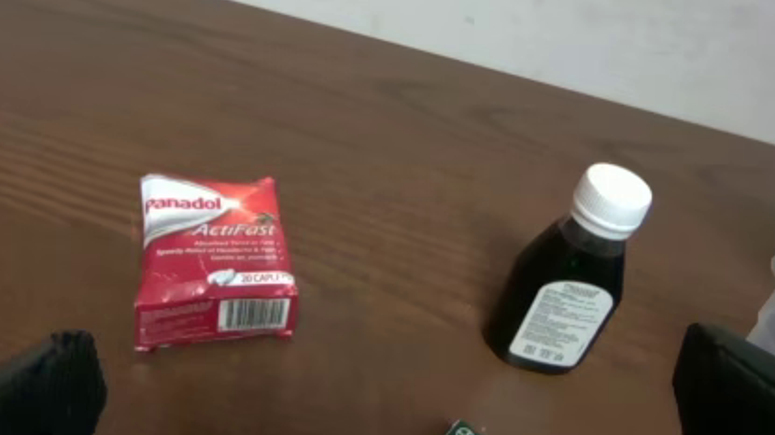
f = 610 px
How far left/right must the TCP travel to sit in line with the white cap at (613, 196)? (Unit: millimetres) right: 101
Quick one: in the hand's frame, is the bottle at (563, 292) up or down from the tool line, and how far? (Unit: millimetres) down: 111
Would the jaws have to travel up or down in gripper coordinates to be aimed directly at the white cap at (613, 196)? down
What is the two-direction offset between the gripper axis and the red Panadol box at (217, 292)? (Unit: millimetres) left: 68, down: 103
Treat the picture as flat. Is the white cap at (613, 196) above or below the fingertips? above
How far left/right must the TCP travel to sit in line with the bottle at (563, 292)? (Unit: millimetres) right: 86
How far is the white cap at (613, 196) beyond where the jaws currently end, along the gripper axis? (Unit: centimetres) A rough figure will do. 15
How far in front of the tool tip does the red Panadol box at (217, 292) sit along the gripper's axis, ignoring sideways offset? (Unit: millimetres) 139
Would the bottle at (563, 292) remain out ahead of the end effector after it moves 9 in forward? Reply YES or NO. NO
